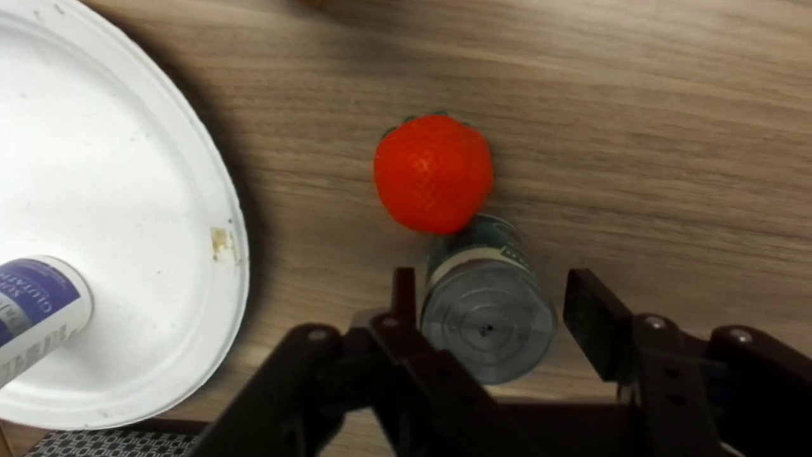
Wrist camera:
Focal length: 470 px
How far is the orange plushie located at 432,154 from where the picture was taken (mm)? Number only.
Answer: 160
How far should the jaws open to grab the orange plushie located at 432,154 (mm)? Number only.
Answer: 44
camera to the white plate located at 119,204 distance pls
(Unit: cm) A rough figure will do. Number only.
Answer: 22
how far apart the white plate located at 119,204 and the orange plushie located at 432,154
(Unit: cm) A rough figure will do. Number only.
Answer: 16
